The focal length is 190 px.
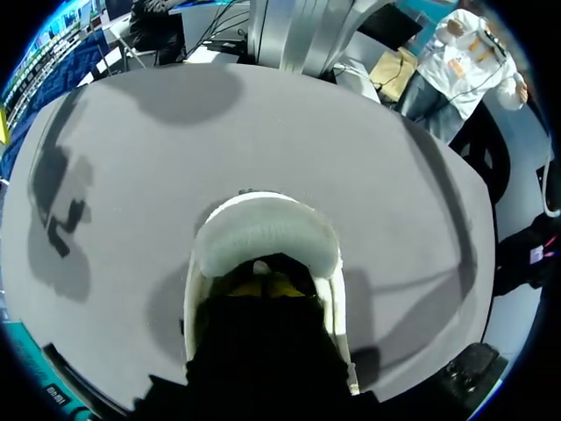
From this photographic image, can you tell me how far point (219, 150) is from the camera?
0.18 m

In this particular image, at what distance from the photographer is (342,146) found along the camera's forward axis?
0.21m

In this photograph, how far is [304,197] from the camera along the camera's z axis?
0.18 metres

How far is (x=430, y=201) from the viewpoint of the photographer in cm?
22.0

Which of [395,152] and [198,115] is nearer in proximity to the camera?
[198,115]

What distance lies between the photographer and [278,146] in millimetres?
193

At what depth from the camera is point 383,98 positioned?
1102mm

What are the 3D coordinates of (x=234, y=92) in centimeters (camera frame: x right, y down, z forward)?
(-5.3, -15.5, 20.6)

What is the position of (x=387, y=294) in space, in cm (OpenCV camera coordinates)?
(13.1, 9.7, 16.9)

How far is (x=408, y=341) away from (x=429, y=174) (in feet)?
0.89

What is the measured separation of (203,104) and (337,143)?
174mm

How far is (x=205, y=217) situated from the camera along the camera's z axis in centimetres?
16.0

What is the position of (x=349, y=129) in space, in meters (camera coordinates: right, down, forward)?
(0.101, -0.109, 0.220)

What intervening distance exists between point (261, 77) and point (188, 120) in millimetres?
128

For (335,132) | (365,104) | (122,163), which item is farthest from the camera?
(365,104)

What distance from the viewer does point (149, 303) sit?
0.13 meters

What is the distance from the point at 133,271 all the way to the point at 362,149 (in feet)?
0.97

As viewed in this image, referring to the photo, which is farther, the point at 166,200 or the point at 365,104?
the point at 365,104

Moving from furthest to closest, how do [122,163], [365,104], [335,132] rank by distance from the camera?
1. [365,104]
2. [335,132]
3. [122,163]

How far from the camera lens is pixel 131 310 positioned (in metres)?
0.12

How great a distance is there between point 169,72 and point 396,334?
1.657 feet

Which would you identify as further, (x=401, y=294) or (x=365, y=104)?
(x=365, y=104)

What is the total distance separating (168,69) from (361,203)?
356 millimetres
